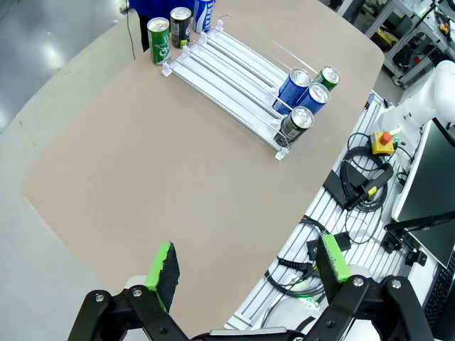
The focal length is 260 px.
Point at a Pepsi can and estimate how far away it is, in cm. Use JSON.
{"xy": [316, 96], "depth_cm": 51.6}
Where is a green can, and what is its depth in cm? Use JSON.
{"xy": [329, 77], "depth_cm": 53.7}
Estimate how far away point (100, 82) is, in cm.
153.1
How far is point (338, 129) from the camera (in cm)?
67.7
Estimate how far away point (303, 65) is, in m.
0.713
